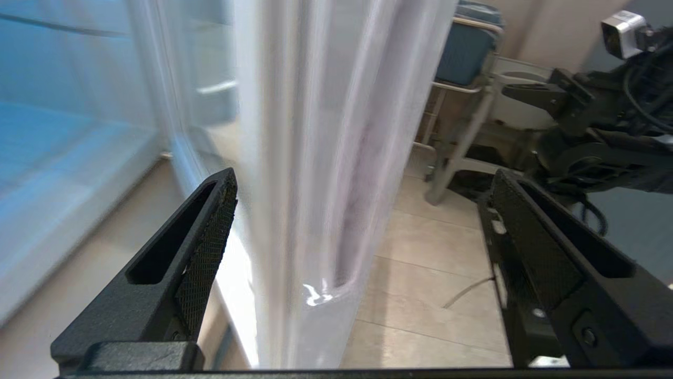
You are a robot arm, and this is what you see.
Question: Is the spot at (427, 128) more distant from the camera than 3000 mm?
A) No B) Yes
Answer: A)

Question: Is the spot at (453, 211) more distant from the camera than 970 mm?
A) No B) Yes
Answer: B)

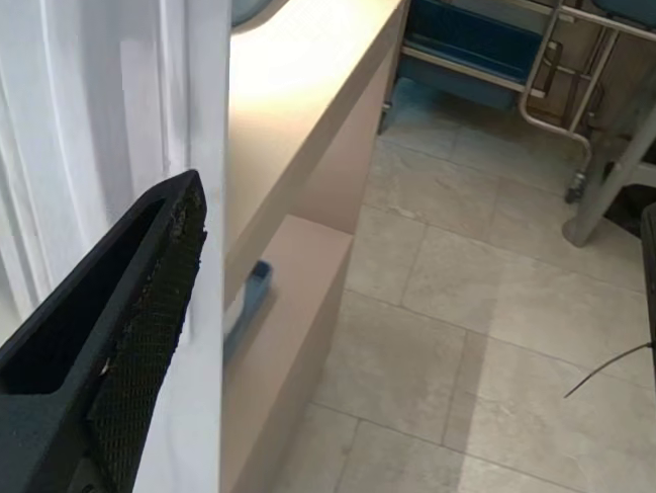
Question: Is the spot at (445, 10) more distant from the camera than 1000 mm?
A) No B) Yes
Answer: B)

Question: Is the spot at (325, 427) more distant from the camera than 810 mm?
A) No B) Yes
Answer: B)

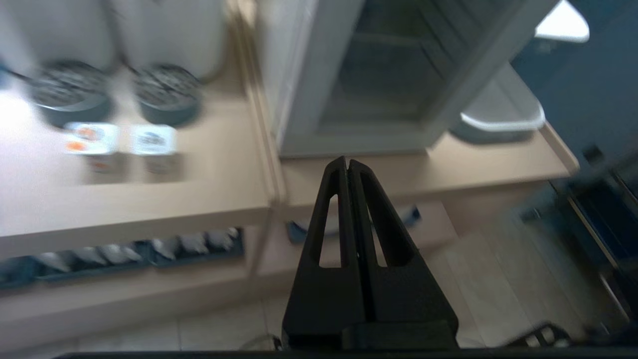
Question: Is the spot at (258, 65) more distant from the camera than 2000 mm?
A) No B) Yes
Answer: A)

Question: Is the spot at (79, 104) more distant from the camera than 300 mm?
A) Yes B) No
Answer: A)

